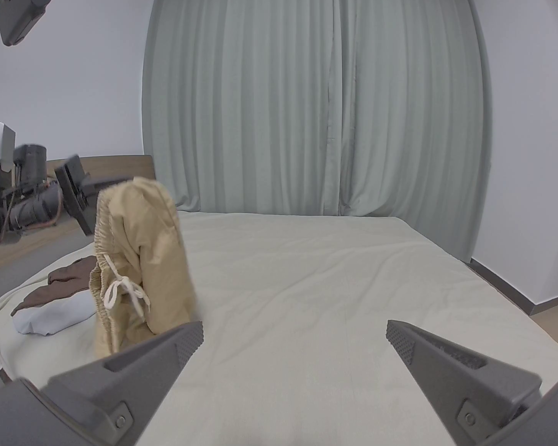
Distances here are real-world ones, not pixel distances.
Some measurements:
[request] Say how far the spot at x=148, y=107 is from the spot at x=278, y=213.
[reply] It comes to 137.7 centimetres.
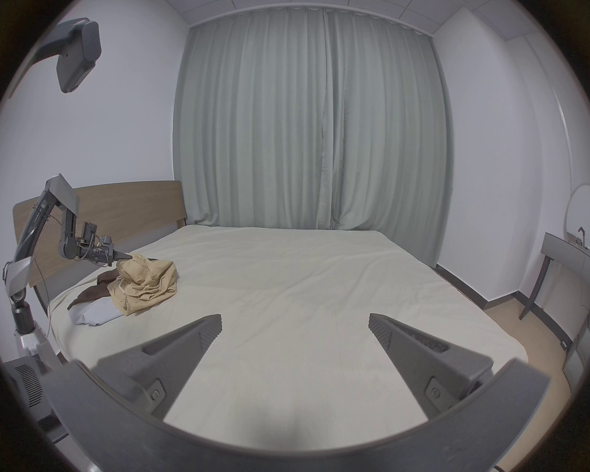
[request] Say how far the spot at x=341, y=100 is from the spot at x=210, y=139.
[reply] It comes to 124.8 centimetres.
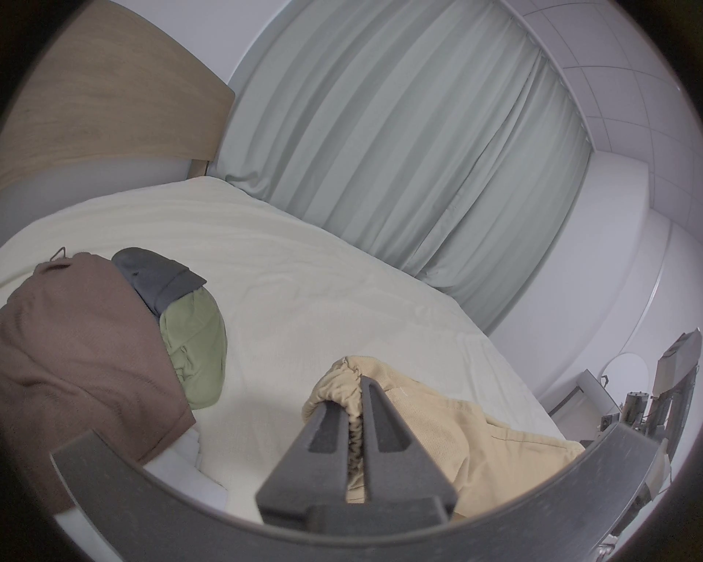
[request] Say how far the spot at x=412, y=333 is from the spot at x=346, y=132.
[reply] It comes to 101.2 centimetres.
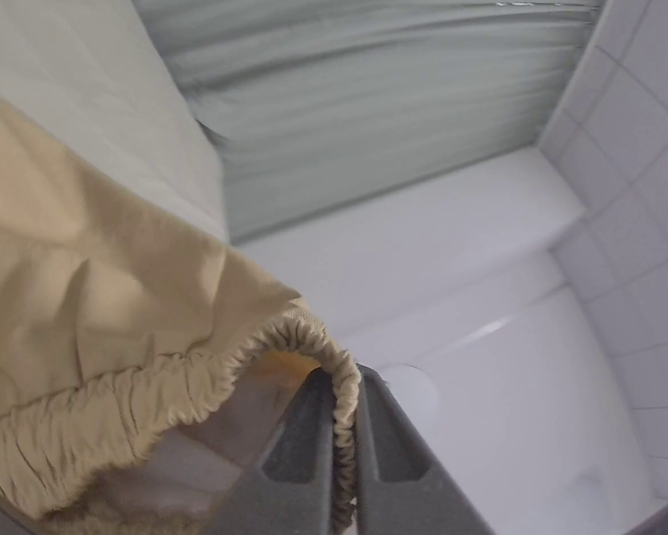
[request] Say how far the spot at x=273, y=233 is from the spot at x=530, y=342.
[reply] It comes to 240.0 centimetres.
